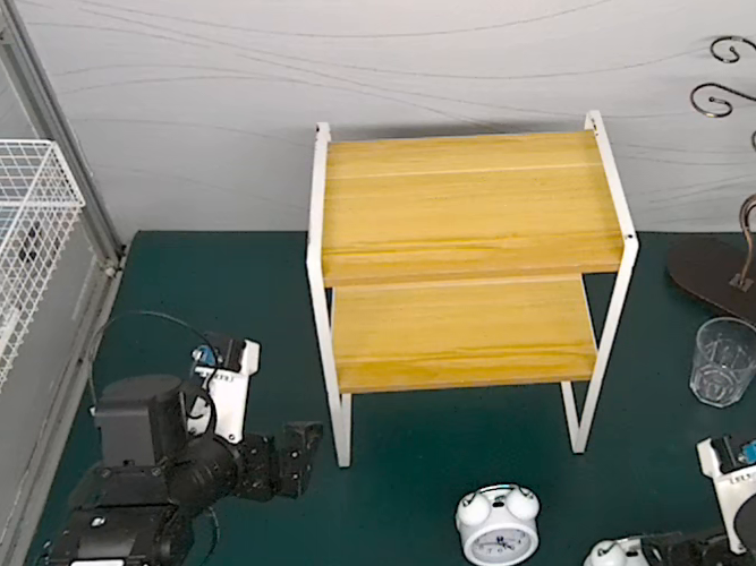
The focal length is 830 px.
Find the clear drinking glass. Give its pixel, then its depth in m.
(729, 351), 1.066 m
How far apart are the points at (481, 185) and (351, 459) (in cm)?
38.3
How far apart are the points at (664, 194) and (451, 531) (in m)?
0.585
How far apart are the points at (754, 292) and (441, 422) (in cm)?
47.8
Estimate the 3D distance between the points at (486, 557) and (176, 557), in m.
0.392
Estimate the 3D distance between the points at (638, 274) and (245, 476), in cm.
39.7
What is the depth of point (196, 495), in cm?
66.8
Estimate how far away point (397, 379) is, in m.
0.885
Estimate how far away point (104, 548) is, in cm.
55.6
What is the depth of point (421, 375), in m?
0.874
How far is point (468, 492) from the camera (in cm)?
86.0
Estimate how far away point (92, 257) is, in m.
1.229
